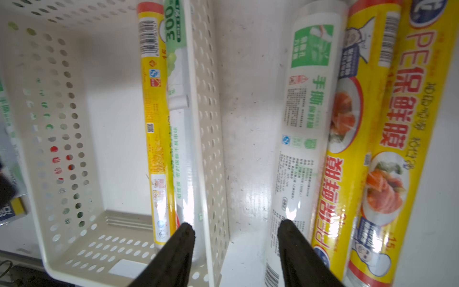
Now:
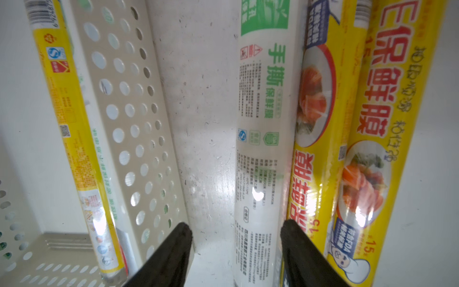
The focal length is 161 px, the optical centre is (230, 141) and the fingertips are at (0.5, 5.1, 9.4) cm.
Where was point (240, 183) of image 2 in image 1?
[281, 178]
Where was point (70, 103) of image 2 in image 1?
[158, 108]
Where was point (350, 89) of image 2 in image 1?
[374, 111]
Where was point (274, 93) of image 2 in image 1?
[315, 110]
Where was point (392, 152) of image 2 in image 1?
[410, 162]
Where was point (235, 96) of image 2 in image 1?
[277, 110]
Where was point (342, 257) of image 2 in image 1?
[365, 252]
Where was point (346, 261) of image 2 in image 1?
[368, 255]
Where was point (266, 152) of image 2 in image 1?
[305, 153]
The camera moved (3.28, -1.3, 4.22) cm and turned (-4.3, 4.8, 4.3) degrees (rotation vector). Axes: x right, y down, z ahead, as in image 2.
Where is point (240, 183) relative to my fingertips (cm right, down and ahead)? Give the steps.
In image 1: (281, 178)
Lens distortion: small
Corrected for the turn = (281, 178) rotated by (4.3, -4.8, -4.3) degrees = (268, 162)
Disparity in x = 268 - 240 = 28 px
Pixels from centre = 268 - 230 = 38 px
Depth = (focal length * move right - pixels from centre * move ahead) / disparity = (161 * 3.28 - 38 * 4.22) / 28 = (528.08 - 160.36) / 28 = 367.72 / 28 = 13.1 cm
Right of the camera: about 0.8 cm
Down from the camera: about 3.2 cm
Offset = (right, down, depth) - fingertips = (0.8, 3.2, 13.1) - (0.5, 5.1, 9.4) = (0.3, -1.9, 3.7) cm
Between the fingers? no
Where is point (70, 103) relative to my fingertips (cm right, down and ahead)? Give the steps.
In image 1: (158, 108)
Lens distortion: small
Corrected for the turn = (158, 108) rotated by (4.3, -4.8, -4.3) degrees = (137, 100)
Disparity in x = 137 - 70 = 67 px
Pixels from centre = 137 - 230 = -93 px
Depth = (focal length * move right - pixels from centre * move ahead) / disparity = (161 * 3.28 - (-93) * 4.22) / 67 = (528.08 - (-392.46)) / 67 = 920.54 / 67 = 13.7 cm
Right of the camera: about -13.7 cm
Down from the camera: about -3.1 cm
Offset = (right, down, depth) - fingertips = (-13.7, -3.1, 13.7) - (0.5, 5.1, 9.4) = (-14.2, -8.2, 4.3) cm
Between the fingers? no
